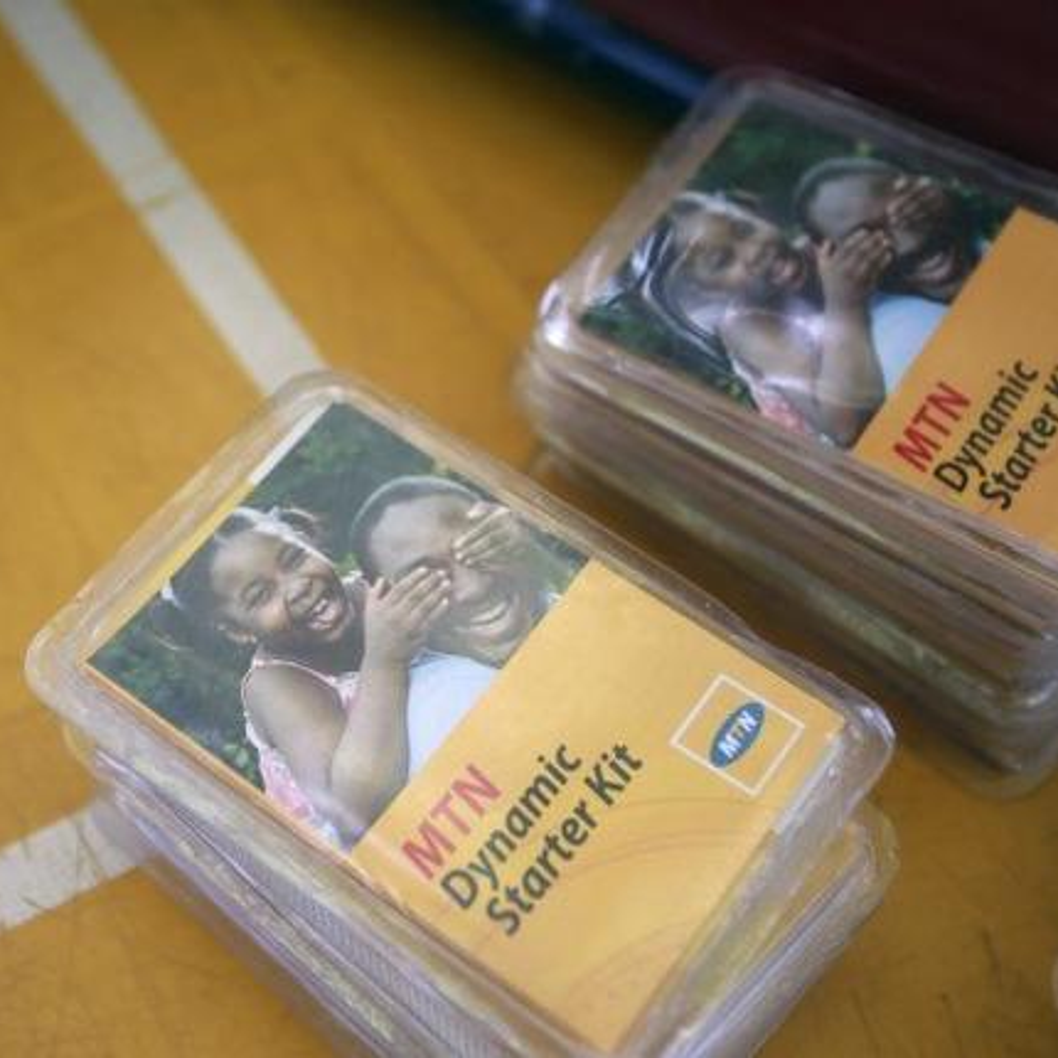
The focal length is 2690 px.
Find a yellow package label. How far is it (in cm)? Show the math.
Location: (468, 714)
Edges: (188, 537), (741, 884)
Apparent size = √((741 − 188)² + (884 − 537)²) = 653 px
Real size ≈ 8.6 cm
Distance from the camera = focal length × real size ÷ apparent size = 2690 × 8.6 ÷ 653 = 35.4 cm
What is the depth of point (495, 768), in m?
0.351
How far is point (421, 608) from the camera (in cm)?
36.4
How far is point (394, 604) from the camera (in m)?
0.365
